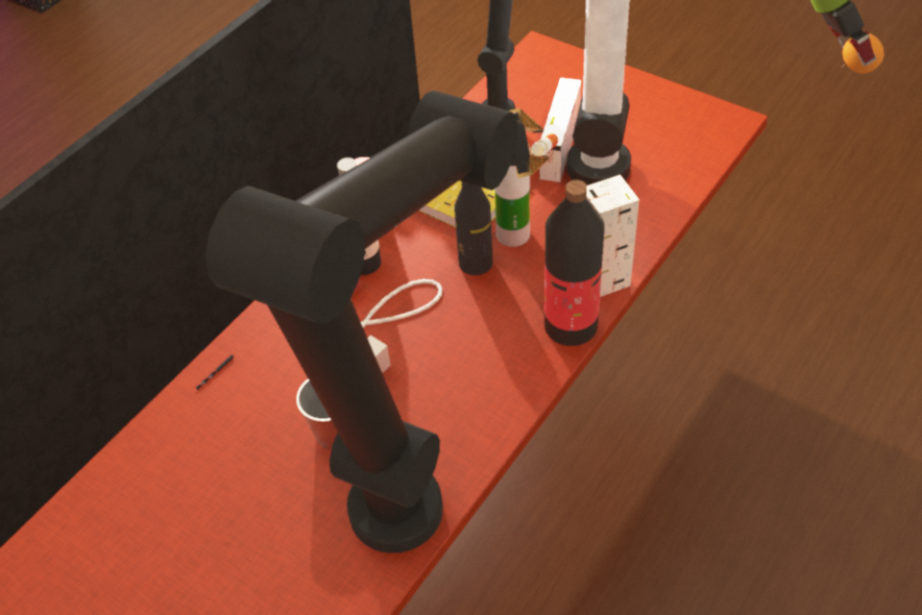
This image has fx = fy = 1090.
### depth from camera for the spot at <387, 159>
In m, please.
Its depth is about 1.20 m.

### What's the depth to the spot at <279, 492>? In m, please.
Somewhere near 1.61 m.

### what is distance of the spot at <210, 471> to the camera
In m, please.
1.64 m, roughly.

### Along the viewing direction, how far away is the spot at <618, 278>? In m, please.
The camera is 1.80 m from the spot at <618, 278>.

